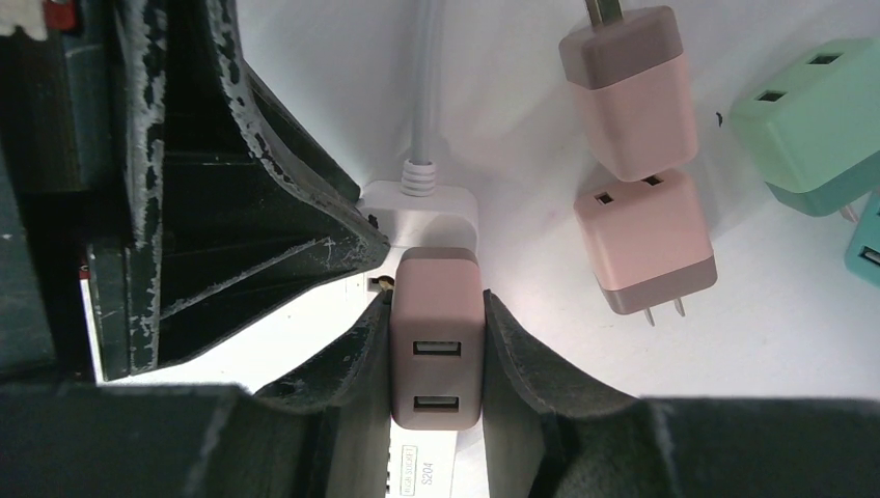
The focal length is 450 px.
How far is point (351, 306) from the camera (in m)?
0.21
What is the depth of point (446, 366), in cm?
12.0
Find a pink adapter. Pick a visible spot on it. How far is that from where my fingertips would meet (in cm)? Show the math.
Where the fingertips would meet: pixel (438, 300), depth ≈ 14.9 cm
Pink adapter: pixel (639, 217), depth ≈ 15.7 cm
Ahead = object depth − fingertip depth = 15.7 − 14.9 = 0.8 cm
Right of the fingertips ≈ 7.1 cm
Down from the fingertips ≈ -2.8 cm
Distance = √(ahead² + right² + down²) = √(0.8² + 7.1² + (-2.8)²) = 7.7 cm
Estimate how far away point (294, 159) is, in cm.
9.9
